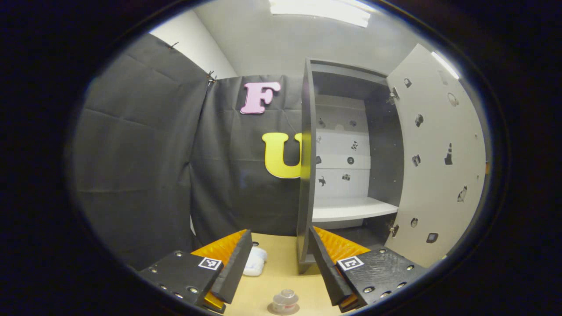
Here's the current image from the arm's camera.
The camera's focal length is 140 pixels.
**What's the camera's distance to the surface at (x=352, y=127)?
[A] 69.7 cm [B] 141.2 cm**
[A] 69.7 cm

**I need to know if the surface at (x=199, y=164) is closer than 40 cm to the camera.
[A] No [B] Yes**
[A] No

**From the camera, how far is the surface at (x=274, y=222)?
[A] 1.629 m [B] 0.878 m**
[B] 0.878 m

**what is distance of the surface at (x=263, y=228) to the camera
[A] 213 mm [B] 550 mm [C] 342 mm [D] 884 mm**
[D] 884 mm

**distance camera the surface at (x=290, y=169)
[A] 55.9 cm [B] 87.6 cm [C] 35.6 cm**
[B] 87.6 cm

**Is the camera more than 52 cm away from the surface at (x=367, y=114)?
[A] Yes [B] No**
[A] Yes

